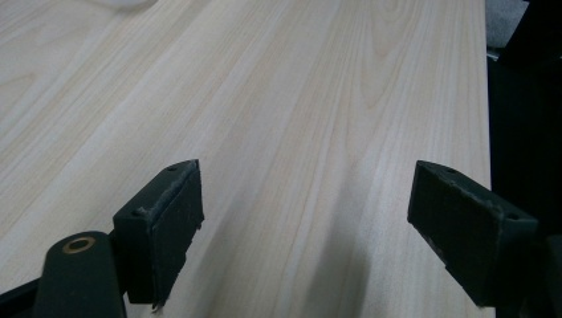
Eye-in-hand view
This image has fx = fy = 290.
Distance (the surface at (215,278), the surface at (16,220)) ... 0.08 meters
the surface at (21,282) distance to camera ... 0.10 meters
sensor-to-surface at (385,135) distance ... 0.15 meters
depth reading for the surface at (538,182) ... 0.22 meters
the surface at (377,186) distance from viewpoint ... 0.14 meters
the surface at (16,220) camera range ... 0.11 meters
